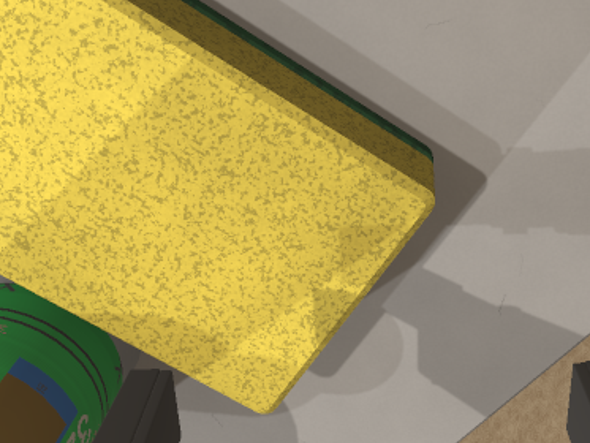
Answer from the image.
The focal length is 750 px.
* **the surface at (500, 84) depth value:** 17.0 cm.
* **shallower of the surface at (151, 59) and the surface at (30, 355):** The surface at (151, 59).
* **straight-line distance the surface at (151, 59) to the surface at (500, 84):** 7.8 cm.
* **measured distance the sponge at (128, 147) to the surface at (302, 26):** 4.8 cm.
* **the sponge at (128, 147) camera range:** 16.1 cm.
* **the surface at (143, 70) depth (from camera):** 15.2 cm.
